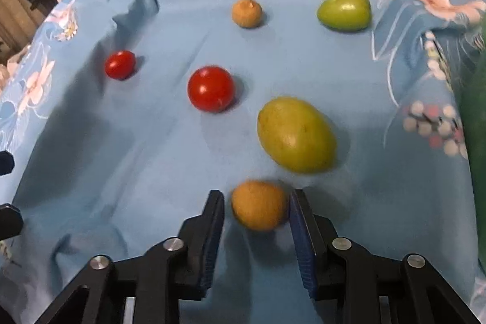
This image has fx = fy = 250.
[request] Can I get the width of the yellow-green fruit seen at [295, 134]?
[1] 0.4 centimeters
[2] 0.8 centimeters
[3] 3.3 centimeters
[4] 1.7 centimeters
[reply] 3
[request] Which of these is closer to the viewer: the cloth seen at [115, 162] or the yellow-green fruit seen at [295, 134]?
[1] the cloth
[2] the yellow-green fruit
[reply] 2
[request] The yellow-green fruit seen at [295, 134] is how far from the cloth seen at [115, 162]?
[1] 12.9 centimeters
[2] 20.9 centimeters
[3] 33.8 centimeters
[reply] 1
